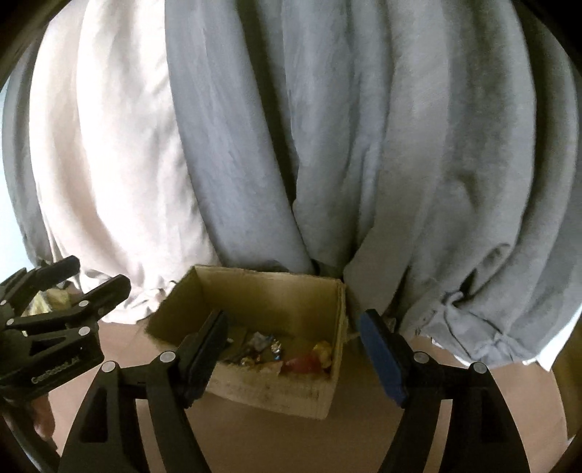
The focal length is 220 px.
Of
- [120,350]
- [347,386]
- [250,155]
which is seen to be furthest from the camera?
[120,350]

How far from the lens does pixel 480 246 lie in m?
0.207

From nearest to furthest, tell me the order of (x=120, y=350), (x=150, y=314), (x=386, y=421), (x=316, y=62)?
(x=316, y=62) → (x=386, y=421) → (x=120, y=350) → (x=150, y=314)

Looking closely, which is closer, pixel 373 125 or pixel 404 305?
pixel 373 125

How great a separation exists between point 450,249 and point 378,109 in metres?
0.207

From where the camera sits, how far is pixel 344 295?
10.35 inches

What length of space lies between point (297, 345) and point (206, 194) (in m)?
0.286

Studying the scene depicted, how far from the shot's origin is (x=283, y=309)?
33.4 cm

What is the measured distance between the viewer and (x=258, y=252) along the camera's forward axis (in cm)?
30.6

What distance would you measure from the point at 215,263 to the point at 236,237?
0.075m

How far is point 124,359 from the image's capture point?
0.317m

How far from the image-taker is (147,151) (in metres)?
0.231

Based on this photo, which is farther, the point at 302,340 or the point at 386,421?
the point at 302,340

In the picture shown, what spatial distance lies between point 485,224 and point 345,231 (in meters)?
0.179

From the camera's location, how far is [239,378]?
197mm

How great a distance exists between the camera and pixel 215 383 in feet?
0.771

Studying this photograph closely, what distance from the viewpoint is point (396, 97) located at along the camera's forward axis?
0.134 m

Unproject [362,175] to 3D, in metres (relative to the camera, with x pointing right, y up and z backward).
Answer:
(0.084, 0.092, -0.260)

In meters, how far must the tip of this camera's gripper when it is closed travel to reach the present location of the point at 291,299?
0.193

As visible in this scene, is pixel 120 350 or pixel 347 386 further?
pixel 120 350

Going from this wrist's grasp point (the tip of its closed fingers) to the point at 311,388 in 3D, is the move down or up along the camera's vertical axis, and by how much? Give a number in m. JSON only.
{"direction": "down", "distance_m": 0.089}

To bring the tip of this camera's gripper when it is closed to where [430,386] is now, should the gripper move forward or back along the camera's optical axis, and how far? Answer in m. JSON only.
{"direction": "back", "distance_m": 0.074}

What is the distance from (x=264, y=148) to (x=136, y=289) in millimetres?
486

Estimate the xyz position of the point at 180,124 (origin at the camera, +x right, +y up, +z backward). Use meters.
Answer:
(-0.161, 0.177, -0.252)

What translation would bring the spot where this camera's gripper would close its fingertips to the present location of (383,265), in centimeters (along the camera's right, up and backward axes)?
(9.6, 1.9, -10.1)

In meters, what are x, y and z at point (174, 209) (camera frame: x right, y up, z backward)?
(-0.171, 0.058, -0.284)
